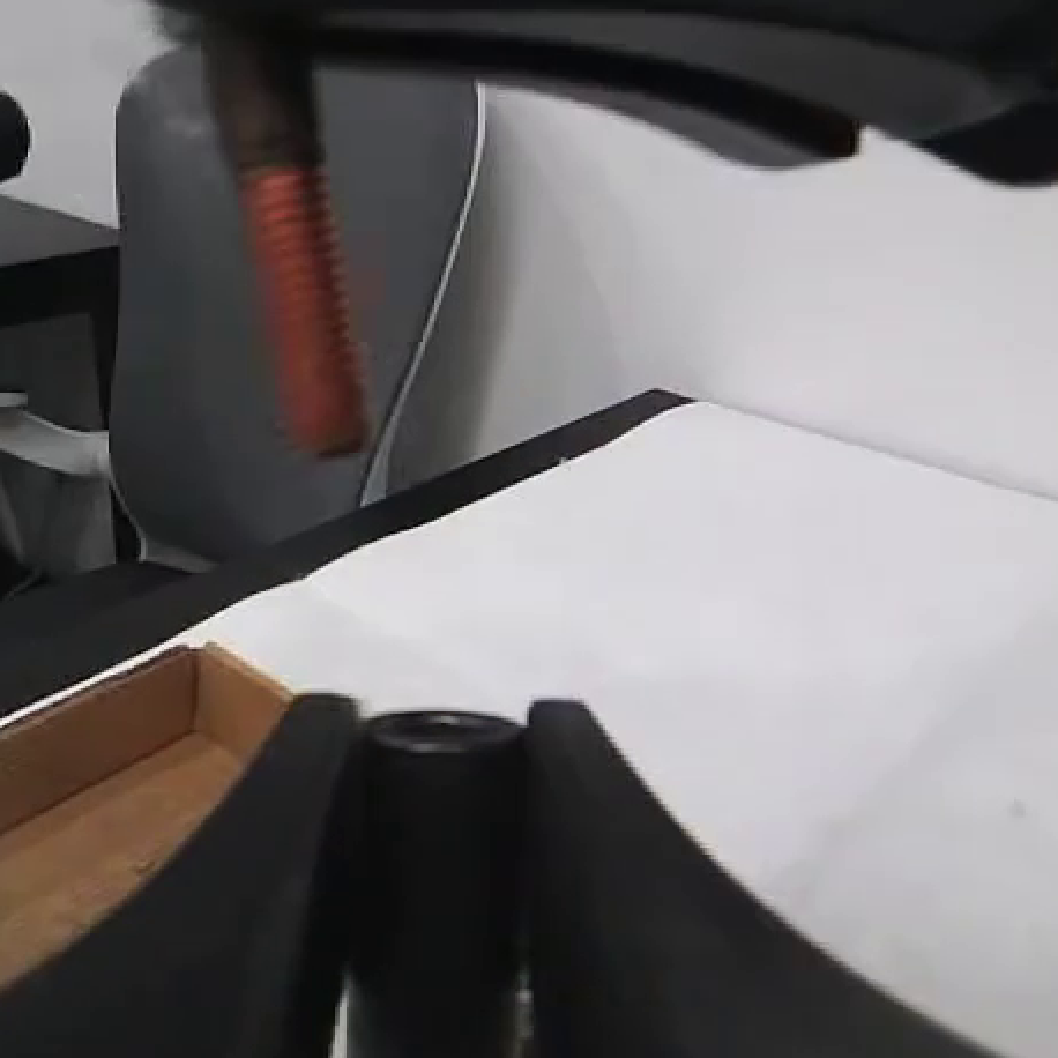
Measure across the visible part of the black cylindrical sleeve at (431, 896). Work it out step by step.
True size ≈ 1.5 cm
Edges: (358, 895), (522, 898)
Apparent size = √((522 − 358)² + (898 − 895)²) = 164 px
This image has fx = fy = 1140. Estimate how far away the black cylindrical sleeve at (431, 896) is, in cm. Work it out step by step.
Distance from the camera = focal length × true size / apparent size = 1140 × 1.5 / 164 = 10.4 cm
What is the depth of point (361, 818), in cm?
10.8
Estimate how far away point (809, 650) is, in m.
0.547
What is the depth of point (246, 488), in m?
1.048
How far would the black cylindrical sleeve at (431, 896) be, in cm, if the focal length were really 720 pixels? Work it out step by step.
Distance from the camera = focal length × true size / apparent size = 720 × 1.5 / 164 = 6.6 cm
